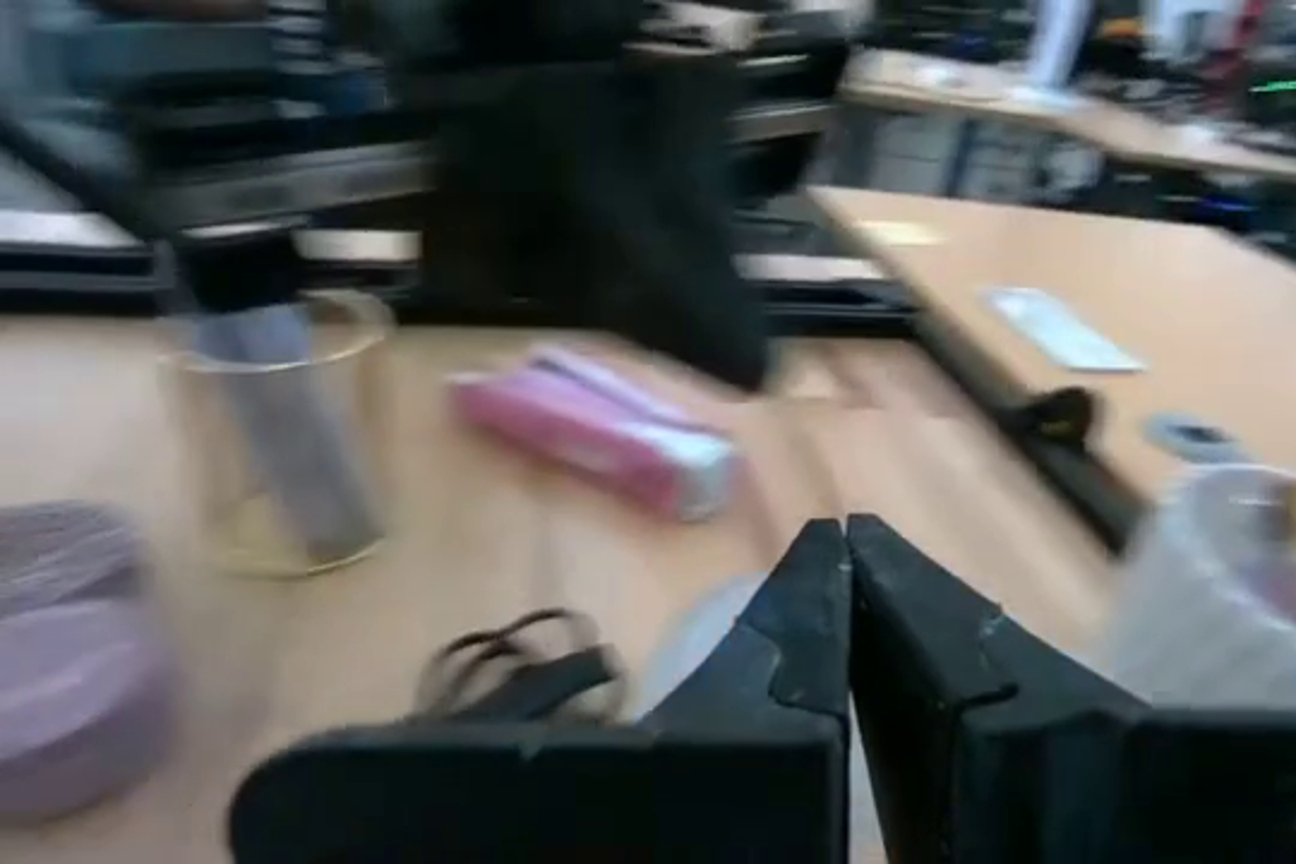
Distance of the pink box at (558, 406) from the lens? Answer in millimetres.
I'd say 422 mm.
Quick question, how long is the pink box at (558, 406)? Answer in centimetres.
Estimated 15.4 cm.
